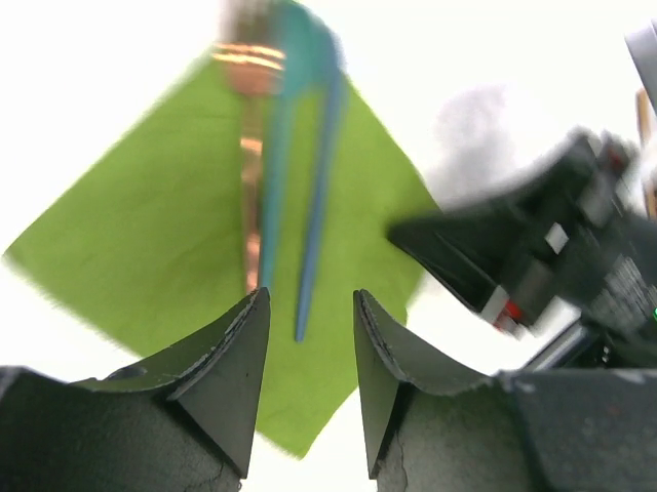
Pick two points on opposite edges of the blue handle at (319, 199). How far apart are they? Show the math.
Physical size ≈ 17.1 cm
Endpoints: (305, 331), (336, 50)
Apparent size = sqrt((336 - 305)^2 + (331 - 50)^2) = 283 px
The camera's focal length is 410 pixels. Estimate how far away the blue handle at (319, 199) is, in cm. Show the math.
Distance = focal length * physical size / apparent size = 410 * 17.1 / 283 = 24.8 cm
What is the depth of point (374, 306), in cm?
12.1
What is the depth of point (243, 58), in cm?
21.2
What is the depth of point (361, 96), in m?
0.25
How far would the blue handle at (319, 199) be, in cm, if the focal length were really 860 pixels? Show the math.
Distance = focal length * physical size / apparent size = 860 * 17.1 / 283 = 52.0 cm
